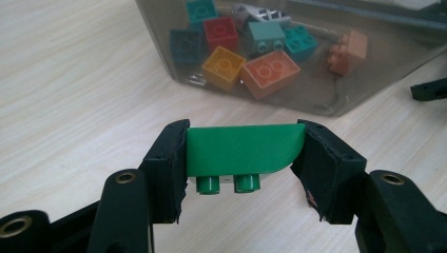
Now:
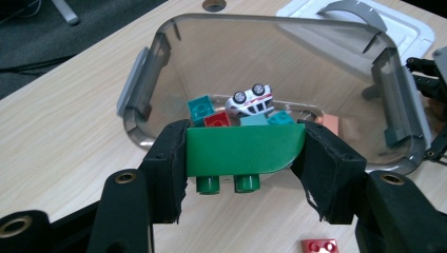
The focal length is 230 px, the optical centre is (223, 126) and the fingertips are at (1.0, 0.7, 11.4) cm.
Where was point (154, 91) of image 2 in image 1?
out of view
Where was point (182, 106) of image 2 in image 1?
[180, 6]
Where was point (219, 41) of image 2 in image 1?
out of view
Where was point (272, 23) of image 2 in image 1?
out of view
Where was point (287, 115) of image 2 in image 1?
[304, 30]
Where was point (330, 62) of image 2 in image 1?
out of view
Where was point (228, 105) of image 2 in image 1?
[235, 6]
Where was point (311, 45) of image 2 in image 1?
out of view
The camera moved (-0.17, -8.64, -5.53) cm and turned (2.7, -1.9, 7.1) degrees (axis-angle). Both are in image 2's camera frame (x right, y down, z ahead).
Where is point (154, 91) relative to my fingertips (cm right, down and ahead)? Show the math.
In image 1: out of view, so can't triangulate
Depth by eye ≈ 23.3 cm
Right of the camera = (x - centre x) · depth / focal length = (154 - 223) · 23.3 / 230 = -7.0 cm
Down from the camera = (y - centre y) · depth / focal length = (91 - 126) · 23.3 / 230 = -3.5 cm
Offset = (right, down, depth) - fingertips = (-7.0, -3.5, 23.3) - (1.0, 0.7, 11.4) = (-8.0, -4.2, 11.9) cm
Would closing now pinch that exact spot? no
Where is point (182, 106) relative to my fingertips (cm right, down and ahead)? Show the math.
In image 1: (180, 6)
Lens distortion: small
With the camera's turn undone = (180, 6) rotated by (-2.7, 1.9, -7.1) degrees = (175, 26)
Parallax in y = 26 - 106 = -80 px
Pixels from centre = 26 - 126 = -100 px
Depth = (focal length · move down - pixels from centre · move ahead) / parallax = (230 · (-8.64) - (-100) · (-5.53)) / (-80) = (-1987.2 - 553) / (-80) = -2540.2 / (-80) = 31.8 cm
Right of the camera = (x - centre x) · depth / focal length = (182 - 223) · 31.8 / 230 = -5.7 cm
Down from the camera = (y - centre y) · depth / focal length = (106 - 126) · 31.8 / 230 = -2.8 cm
Offset = (right, down, depth) - fingertips = (-5.7, -2.8, 31.8) - (1.0, 0.7, 11.4) = (-6.7, -3.5, 20.4) cm
Would closing now pinch that exact spot? no
